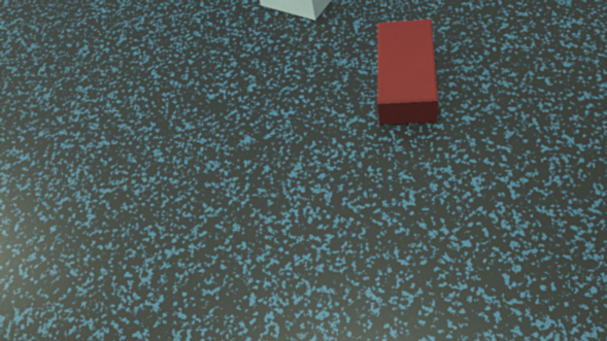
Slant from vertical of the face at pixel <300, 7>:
0 degrees
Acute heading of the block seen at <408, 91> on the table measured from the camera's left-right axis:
85 degrees
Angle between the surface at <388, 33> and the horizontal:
0 degrees
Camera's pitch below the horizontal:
53 degrees
